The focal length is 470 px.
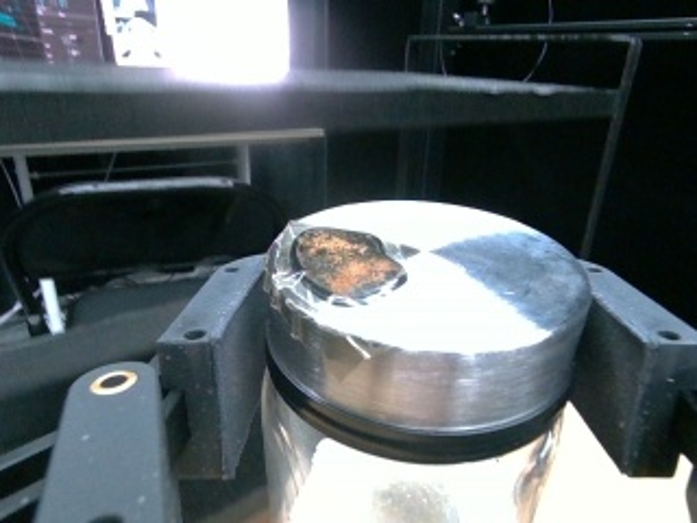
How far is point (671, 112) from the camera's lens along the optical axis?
90.2 centimetres

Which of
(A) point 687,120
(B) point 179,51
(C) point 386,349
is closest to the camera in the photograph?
(C) point 386,349

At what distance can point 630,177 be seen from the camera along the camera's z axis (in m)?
0.986

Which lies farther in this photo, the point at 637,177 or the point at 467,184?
the point at 467,184

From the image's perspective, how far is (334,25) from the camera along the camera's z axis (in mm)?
1279

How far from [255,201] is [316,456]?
659 millimetres

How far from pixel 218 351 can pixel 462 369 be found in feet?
0.118

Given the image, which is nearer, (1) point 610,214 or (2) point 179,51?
(1) point 610,214

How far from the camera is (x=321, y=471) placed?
0.077 metres

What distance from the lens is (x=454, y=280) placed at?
0.266ft

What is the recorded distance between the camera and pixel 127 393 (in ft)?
0.217

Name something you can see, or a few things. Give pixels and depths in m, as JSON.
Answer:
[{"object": "metal lid", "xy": [428, 312], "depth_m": 0.072}]

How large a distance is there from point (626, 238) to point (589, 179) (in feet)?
0.502

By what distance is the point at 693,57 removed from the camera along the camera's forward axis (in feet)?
2.789

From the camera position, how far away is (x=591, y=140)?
1031 mm

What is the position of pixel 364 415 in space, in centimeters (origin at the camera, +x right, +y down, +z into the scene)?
(0.2, 2.3, 7.1)

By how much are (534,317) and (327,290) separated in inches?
1.29

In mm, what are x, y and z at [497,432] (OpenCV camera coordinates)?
(23, 26, 71)
